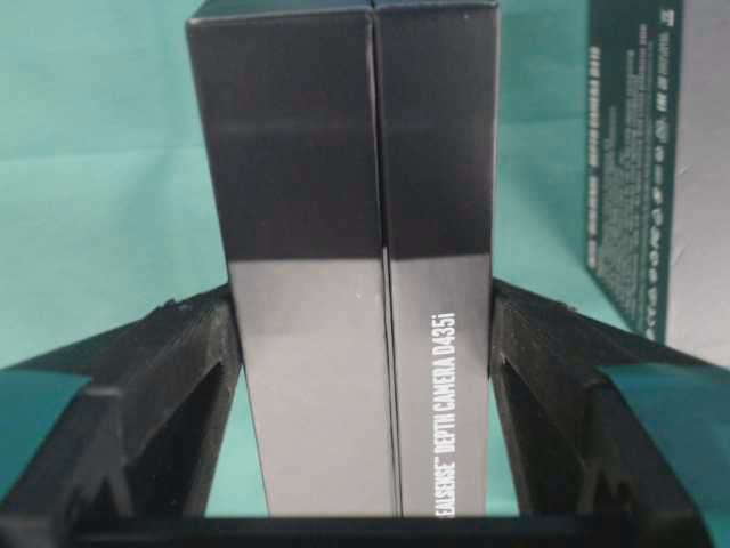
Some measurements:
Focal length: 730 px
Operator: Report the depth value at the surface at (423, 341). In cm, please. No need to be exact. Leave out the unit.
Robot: 15
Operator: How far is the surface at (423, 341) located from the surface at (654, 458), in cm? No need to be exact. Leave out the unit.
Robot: 6
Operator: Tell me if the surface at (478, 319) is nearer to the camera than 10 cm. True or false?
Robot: false
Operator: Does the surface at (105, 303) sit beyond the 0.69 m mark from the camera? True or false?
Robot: false
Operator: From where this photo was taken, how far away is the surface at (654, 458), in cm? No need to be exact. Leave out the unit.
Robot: 9
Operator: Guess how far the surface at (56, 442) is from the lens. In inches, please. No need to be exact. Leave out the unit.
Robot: 4
